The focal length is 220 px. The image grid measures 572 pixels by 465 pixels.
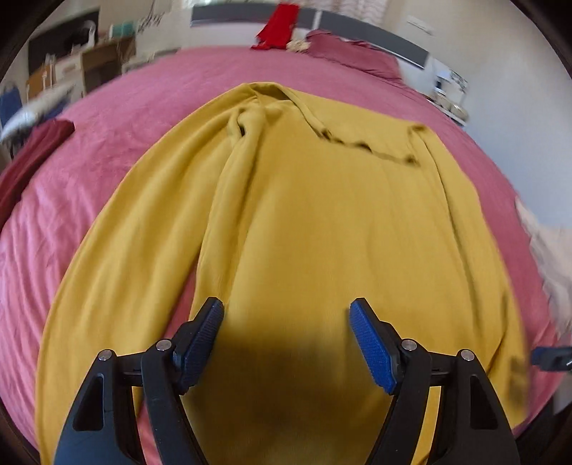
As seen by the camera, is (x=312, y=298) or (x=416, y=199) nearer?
(x=312, y=298)

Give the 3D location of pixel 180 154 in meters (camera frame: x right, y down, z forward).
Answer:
(-0.085, -0.069, 0.152)

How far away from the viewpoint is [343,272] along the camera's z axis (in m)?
0.130

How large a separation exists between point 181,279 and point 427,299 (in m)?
0.158

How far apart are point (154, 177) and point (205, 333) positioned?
12.4cm

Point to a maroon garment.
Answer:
(32,153)

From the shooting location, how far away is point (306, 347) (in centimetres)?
10.1

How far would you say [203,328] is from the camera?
0.079 meters

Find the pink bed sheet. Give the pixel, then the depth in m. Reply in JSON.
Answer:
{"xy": [142, 118], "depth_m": 0.206}

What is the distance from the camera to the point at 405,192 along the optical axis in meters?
0.187

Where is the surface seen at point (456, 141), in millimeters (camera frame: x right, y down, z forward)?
(434, -255, 398)

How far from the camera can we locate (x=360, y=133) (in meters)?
0.226

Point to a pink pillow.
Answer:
(350,53)

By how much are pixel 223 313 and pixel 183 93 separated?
338 mm

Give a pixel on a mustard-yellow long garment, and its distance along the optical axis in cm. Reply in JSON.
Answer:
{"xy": [321, 233], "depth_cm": 14.1}

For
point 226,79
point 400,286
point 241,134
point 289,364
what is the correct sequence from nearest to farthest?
point 289,364 → point 400,286 → point 241,134 → point 226,79

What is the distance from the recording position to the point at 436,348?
10.7cm

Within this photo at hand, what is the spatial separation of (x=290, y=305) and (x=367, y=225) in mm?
84

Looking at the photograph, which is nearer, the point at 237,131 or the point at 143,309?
the point at 143,309

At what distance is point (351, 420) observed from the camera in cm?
8.1

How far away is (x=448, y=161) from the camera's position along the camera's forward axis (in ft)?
0.725
